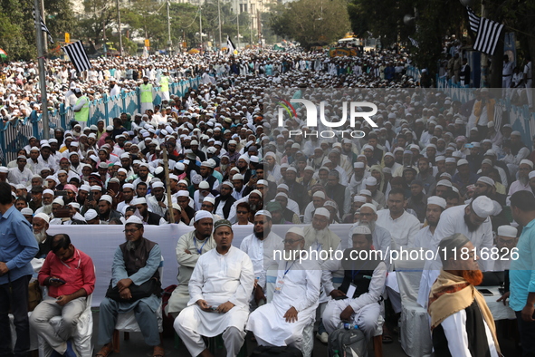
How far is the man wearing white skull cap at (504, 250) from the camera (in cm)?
533.2
